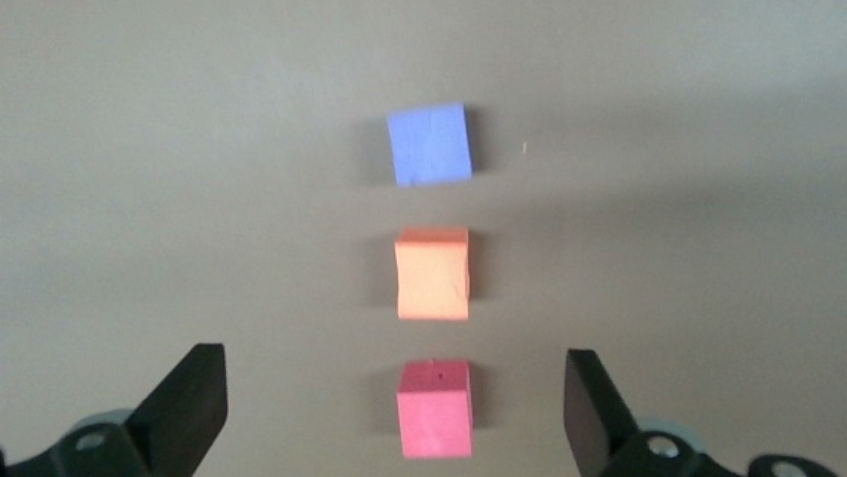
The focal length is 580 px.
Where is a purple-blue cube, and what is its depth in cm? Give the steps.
Position in the image: (431, 143)
Edge pixels: (391, 150), (469, 141)
Size in the image = √((469 - 391)² + (150 - 141)²) = 79 px
Actual size ≈ 6.3 cm
Depth = focal length · actual size / size in the image = 580 · 6.3 / 79 = 46.3 cm
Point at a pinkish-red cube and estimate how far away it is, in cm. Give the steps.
Position in the image: (436, 407)
Edge pixels: (435, 360), (435, 458)
Size in the image = 458 - 360 = 98 px
Actual size ≈ 8.2 cm
Depth = focal length · actual size / size in the image = 580 · 8.2 / 98 = 48.5 cm
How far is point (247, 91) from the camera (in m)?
0.530
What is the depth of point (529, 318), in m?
0.533
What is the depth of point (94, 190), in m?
0.552
